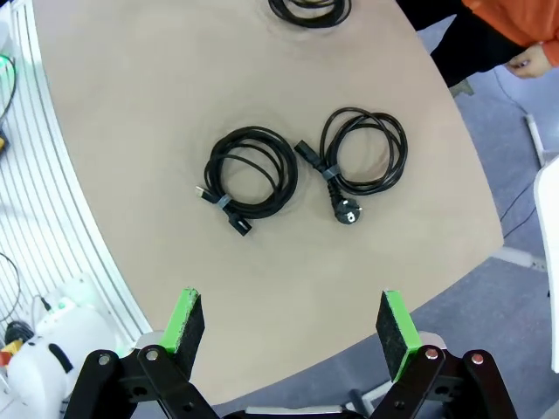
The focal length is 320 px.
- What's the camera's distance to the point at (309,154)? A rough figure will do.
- 422 mm.
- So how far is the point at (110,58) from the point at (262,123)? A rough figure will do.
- About 275 mm.
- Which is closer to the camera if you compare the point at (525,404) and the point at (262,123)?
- Pretty sure it's the point at (262,123).
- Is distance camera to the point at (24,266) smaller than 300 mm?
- No.
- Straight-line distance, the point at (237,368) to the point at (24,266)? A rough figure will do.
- The distance is about 552 mm.
